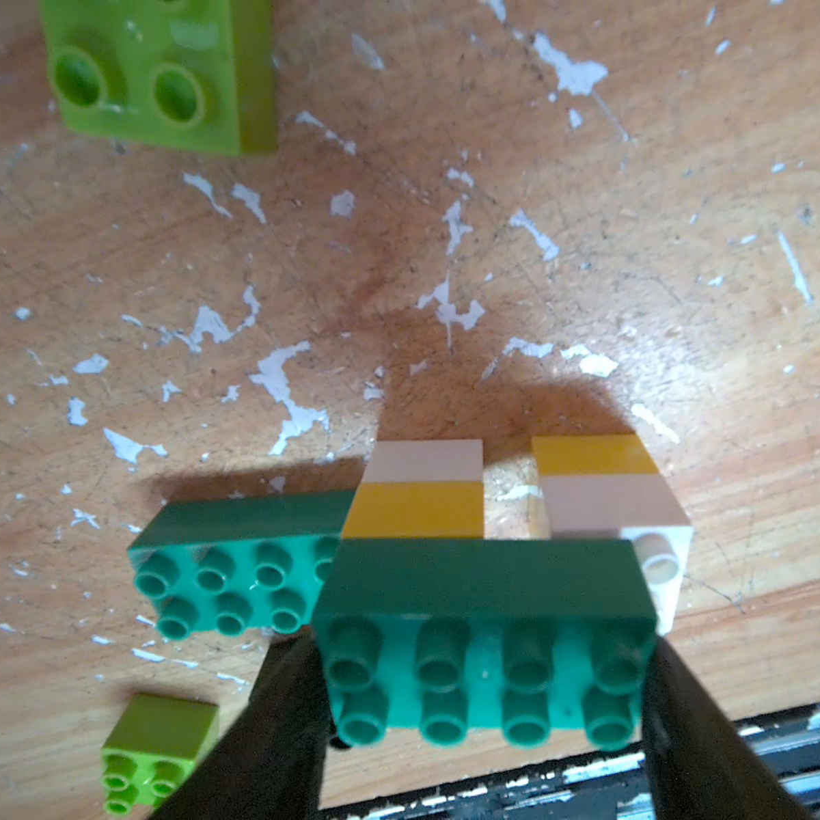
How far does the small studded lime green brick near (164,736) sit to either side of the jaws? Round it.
About 0.12 meters to the left, I think.
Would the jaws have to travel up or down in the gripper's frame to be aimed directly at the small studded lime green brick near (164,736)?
For pointing at the small studded lime green brick near (164,736), the required vertical shift in gripper coordinates is down.
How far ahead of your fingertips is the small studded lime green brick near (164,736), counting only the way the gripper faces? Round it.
Around 0.04 meters to go.
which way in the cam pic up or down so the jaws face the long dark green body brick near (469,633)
Go up to aim at the long dark green body brick near (469,633).
